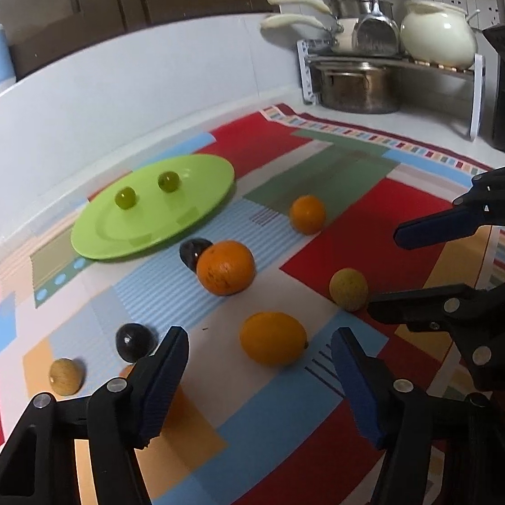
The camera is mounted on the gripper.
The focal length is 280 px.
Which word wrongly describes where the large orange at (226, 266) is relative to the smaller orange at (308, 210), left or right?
Right
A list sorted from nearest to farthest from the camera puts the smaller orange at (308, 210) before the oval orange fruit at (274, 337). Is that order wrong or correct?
Wrong
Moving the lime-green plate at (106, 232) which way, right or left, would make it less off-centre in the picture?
Right
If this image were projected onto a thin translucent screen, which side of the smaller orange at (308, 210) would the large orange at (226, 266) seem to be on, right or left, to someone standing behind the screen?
Right
